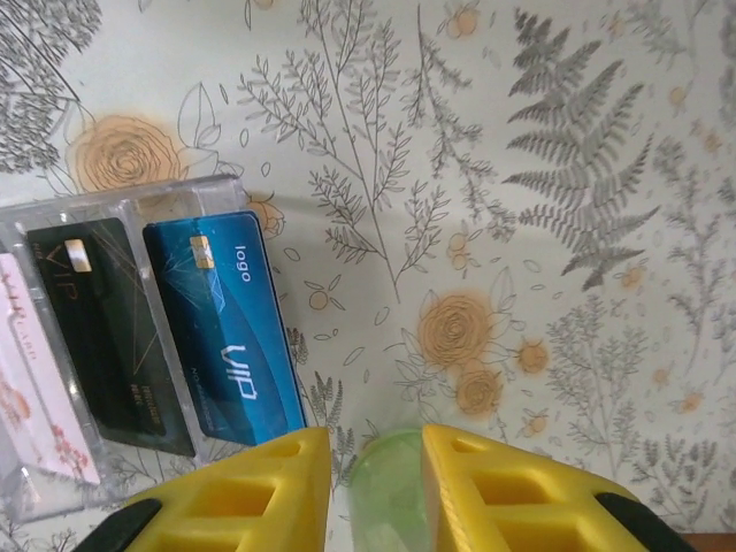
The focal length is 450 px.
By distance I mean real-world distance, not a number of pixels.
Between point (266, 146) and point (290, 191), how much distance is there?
0.022 m

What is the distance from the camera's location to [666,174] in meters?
0.267

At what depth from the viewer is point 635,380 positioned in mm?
293

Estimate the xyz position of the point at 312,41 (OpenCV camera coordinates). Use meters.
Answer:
(-0.026, -0.101, 0.193)

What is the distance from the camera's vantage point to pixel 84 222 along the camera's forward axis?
0.457ft

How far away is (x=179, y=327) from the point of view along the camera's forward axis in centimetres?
16.2

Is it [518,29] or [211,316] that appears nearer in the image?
[211,316]

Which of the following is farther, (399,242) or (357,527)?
(357,527)

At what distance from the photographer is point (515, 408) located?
0.267m

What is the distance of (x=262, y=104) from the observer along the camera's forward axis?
0.629 ft

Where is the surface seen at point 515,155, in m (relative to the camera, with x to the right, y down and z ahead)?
(0.075, -0.062, 0.234)

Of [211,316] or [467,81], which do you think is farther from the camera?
[467,81]

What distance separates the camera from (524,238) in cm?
24.5

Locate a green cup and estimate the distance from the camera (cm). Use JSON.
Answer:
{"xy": [385, 495], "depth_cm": 24.3}

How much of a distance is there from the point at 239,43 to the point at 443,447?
17.8 centimetres

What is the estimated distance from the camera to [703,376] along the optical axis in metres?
0.314

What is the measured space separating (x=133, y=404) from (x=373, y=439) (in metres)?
0.126

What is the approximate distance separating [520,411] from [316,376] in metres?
0.129
